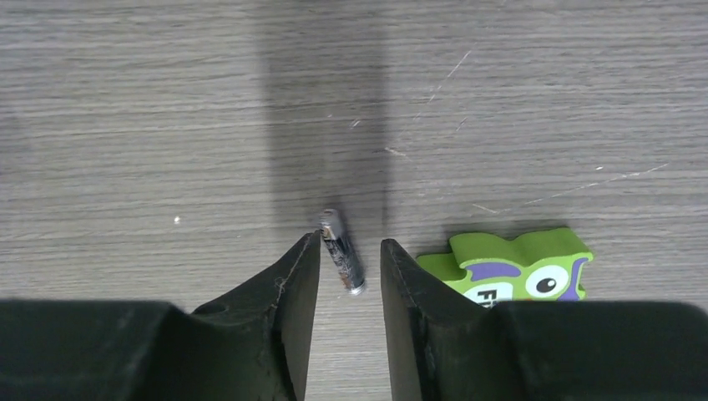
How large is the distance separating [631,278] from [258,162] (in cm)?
18.7

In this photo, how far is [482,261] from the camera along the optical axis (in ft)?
0.481

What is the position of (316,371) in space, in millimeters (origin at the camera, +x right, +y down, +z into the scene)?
(-23, 97, 206)

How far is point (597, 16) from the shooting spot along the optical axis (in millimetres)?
120

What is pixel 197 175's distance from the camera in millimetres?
145

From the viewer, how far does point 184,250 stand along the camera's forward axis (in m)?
0.163

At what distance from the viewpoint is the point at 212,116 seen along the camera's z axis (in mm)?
133

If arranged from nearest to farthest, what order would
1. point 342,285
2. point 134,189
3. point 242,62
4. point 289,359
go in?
1. point 289,359
2. point 242,62
3. point 134,189
4. point 342,285

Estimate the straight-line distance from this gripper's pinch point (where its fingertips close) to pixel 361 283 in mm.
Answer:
32

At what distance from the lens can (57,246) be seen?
16.1 cm

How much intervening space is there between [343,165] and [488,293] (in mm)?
82

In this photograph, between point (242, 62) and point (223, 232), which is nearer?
point (242, 62)

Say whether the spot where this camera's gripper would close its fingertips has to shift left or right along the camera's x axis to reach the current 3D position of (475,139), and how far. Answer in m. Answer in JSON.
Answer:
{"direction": "right", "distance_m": 0.050}

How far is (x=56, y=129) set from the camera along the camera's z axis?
0.441 feet

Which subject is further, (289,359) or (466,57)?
(466,57)

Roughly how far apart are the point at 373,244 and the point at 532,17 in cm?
10.5

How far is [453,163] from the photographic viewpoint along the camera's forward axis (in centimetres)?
14.5

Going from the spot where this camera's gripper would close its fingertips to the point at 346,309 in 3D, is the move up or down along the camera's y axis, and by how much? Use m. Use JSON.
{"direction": "down", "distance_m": 0.038}

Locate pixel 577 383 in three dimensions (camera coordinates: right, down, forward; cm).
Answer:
(1.8, 1.5, 3.0)

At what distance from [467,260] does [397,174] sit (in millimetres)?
45

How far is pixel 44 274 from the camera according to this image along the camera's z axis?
16.8 cm

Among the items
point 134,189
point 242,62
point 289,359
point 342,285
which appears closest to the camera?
point 289,359

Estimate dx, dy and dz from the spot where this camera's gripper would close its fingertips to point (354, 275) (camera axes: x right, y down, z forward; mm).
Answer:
(2, 17, 17)

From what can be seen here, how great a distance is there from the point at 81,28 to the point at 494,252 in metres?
0.171

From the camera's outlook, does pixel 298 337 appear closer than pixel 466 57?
Yes

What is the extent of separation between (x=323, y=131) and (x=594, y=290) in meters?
0.156

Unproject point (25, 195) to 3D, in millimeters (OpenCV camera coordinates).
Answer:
(-137, -3, 148)
